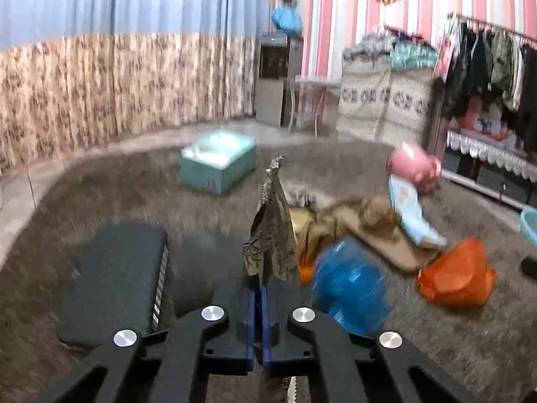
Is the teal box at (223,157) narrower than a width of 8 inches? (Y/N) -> Y.
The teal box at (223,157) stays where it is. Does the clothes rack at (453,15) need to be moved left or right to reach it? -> Left.
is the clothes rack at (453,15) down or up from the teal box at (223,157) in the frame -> Up.
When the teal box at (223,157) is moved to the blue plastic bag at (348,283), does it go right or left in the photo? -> Right.
